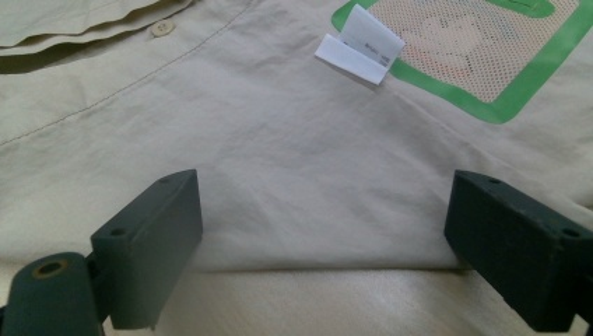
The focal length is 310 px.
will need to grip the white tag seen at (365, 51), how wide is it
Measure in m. 0.025
